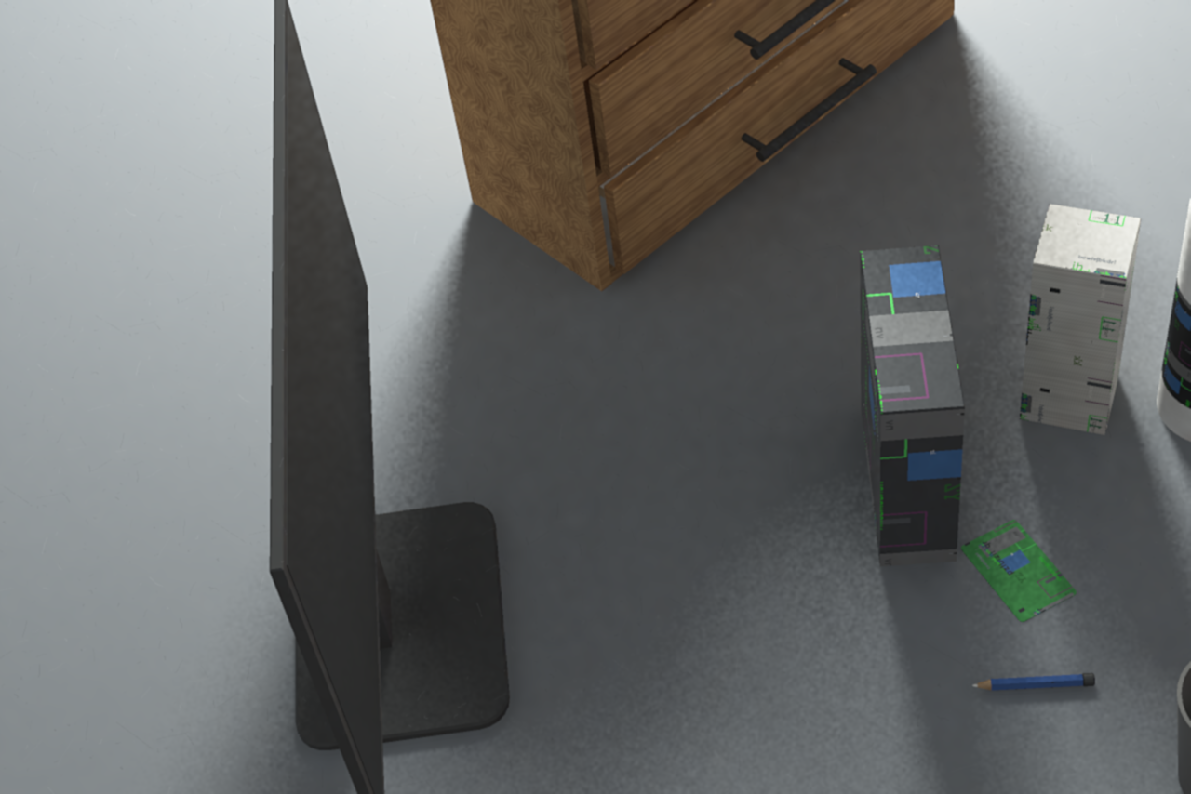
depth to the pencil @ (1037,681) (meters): 1.6
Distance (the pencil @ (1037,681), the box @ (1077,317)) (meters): 0.3
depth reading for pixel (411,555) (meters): 1.7
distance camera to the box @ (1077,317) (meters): 1.6
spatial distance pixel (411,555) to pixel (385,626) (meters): 0.1
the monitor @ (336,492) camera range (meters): 1.4
